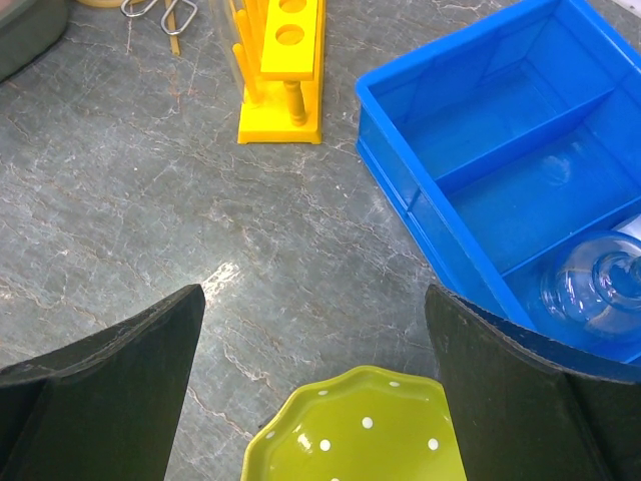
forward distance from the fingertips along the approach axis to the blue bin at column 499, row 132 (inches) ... 9.1
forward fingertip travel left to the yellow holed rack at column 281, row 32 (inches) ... 9.3
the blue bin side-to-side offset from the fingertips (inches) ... 6.8 right
